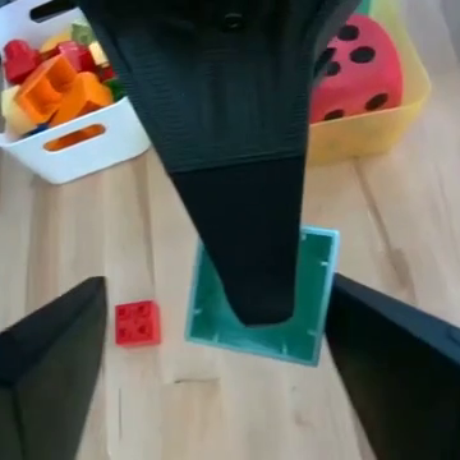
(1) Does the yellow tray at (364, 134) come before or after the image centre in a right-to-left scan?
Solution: before
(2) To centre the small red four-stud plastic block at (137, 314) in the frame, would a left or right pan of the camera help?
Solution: left
